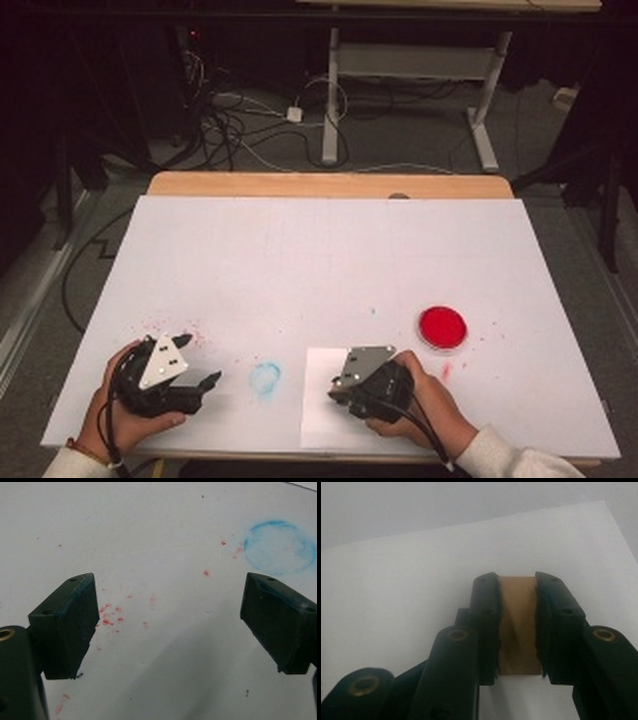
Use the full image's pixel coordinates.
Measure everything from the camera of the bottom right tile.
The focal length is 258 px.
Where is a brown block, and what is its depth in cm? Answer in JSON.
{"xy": [519, 624], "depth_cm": 9.4}
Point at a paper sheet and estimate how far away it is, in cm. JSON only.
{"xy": [422, 589], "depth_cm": 11.4}
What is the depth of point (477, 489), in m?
0.136
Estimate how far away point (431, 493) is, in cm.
13.2
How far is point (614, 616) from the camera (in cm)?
11.9
